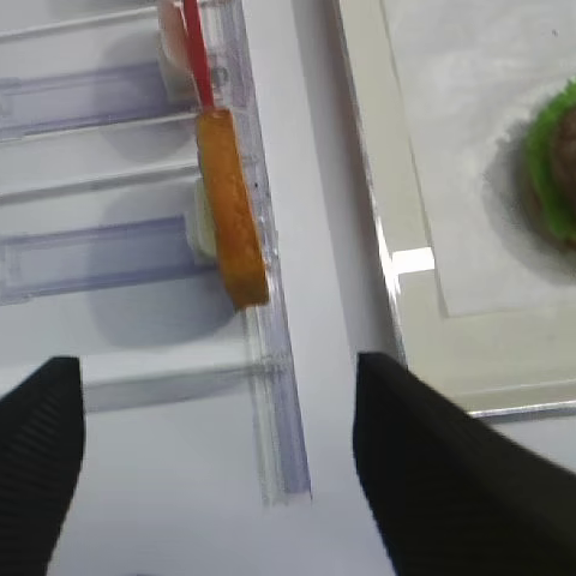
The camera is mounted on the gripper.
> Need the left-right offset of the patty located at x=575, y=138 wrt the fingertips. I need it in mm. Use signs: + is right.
+178
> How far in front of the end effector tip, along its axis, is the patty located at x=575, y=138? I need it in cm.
18.9
